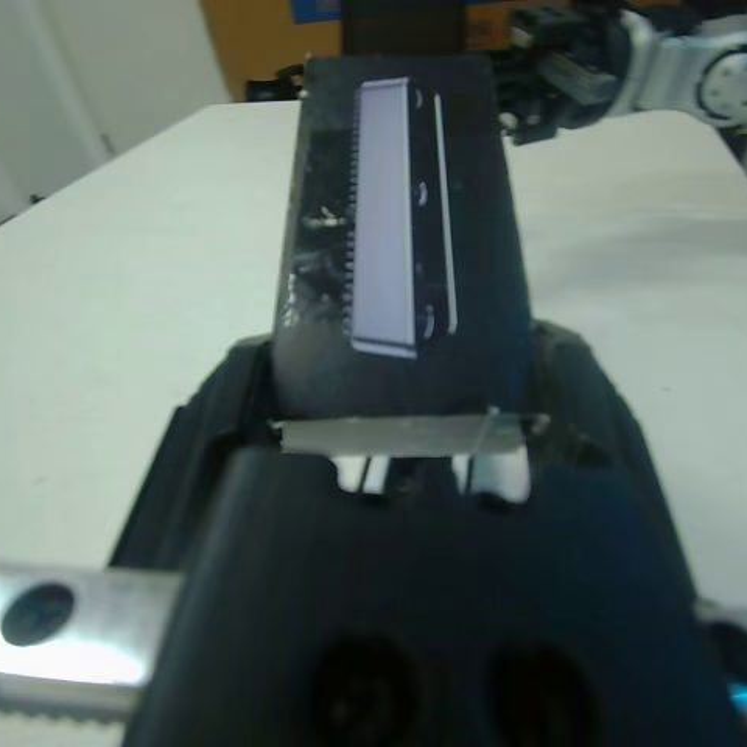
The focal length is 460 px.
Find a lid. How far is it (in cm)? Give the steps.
Position in the image: (399, 217)
Opposite edges: (284, 255), (520, 255)
Span in the image = 520 - 284 = 236 px
Actual span ≈ 5.2 cm
Depth = focal length * actual span / span in the image = 460 * 5.2 / 236 = 10.1 cm
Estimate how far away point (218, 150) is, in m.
0.663
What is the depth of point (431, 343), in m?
0.092
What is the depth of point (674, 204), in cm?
39.3
